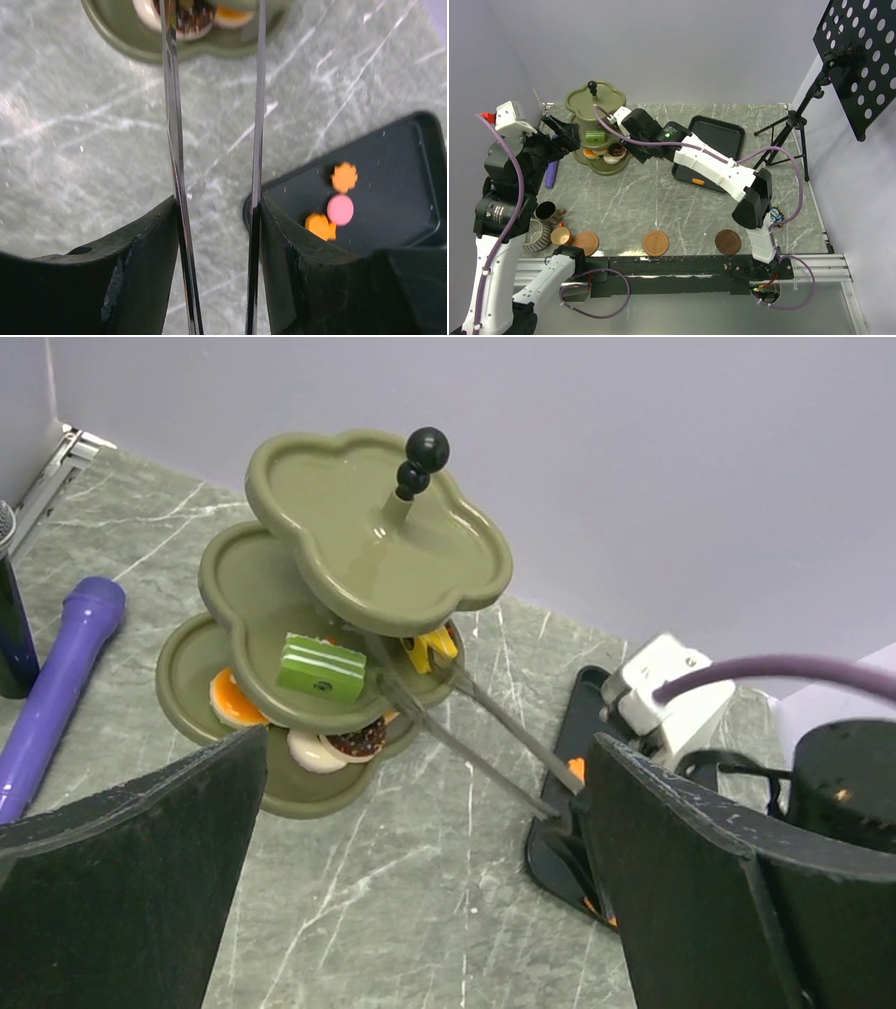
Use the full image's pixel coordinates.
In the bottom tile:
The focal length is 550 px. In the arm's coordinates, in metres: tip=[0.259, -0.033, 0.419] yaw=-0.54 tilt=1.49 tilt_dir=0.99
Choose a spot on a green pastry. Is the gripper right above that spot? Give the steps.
Green pastry: pixel (321, 667)
Going straight down, the gripper lands at: (223, 943)
Error right in the image ~ 0.010 m
Error up in the image ~ 0.175 m
Image right, in the arm's axes = (cos(yaw), sin(yaw)) = (cos(-0.54), sin(-0.54)) = (0.858, -0.514)
Image up, in the arm's axes = (-sin(yaw), cos(yaw)) = (0.514, 0.858)
Move = error right * image right + error up * image up = 0.010 * (0.858, -0.514) + 0.175 * (0.514, 0.858) = (0.099, 0.145) m
Target = tip + move = (0.259, -0.033) + (0.099, 0.145) = (0.358, 0.112) m
Length of the move = sqrt(0.099**2 + 0.145**2) = 0.176 m
Lined up (within 0.02 m)? 0.176 >= 0.02, so no
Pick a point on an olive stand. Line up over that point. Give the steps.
Olive stand: pixel (336, 505)
Going straight down, the gripper lands at: (223, 943)
Error right in the image ~ -0.015 m, ignoring height (the point only appears right of the landing spot because of the viewpoint)
Error up in the image ~ 0.253 m
Image right, in the arm's axes = (cos(yaw), sin(yaw)) = (cos(-0.54), sin(-0.54)) = (0.858, -0.514)
Image up, in the arm's axes = (-sin(yaw), cos(yaw)) = (0.514, 0.858)
Move = error right * image right + error up * image up = -0.015 * (0.858, -0.514) + 0.253 * (0.514, 0.858) = (0.117, 0.225) m
Target = tip + move = (0.259, -0.033) + (0.117, 0.225) = (0.376, 0.192) m
Length of the move = sqrt(0.117**2 + 0.225**2) = 0.254 m
Lined up before moving (within 0.02 m)? 0.254 >= 0.02, so no
